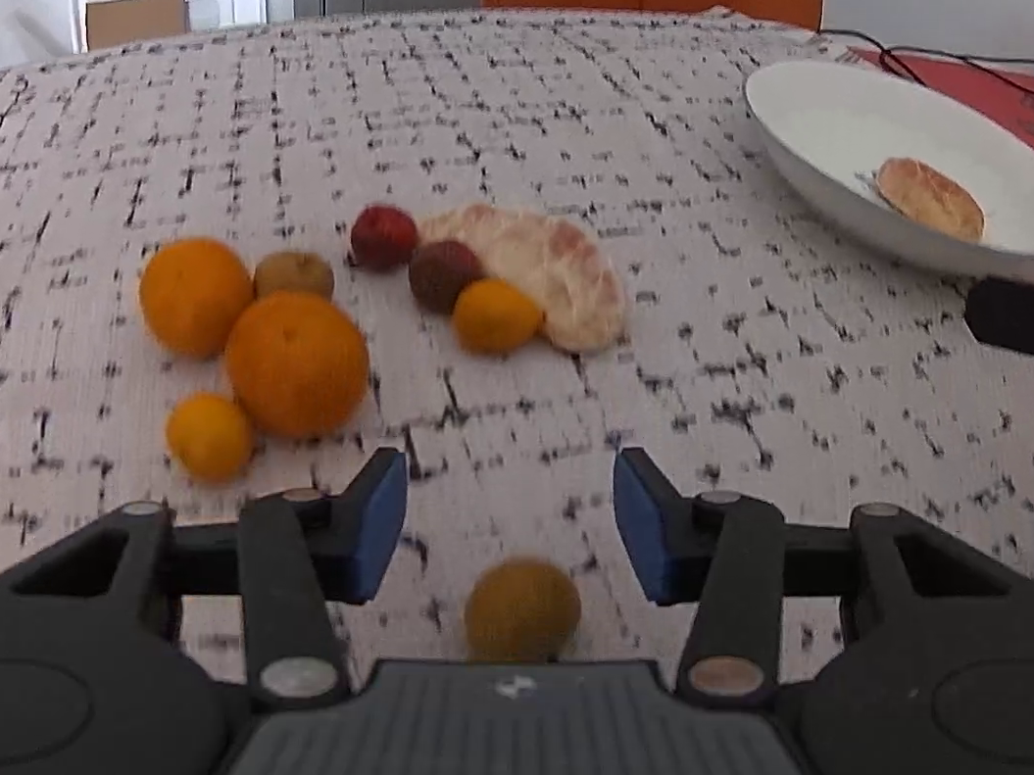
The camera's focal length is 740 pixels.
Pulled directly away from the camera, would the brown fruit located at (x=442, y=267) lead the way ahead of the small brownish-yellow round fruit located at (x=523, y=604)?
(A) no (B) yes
(B)

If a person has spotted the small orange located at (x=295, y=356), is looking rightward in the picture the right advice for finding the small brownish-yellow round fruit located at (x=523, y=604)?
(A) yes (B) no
(A)

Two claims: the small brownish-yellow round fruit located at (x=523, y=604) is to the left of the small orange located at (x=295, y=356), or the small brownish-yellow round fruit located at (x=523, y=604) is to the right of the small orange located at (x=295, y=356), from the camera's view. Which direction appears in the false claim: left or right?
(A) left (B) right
(A)

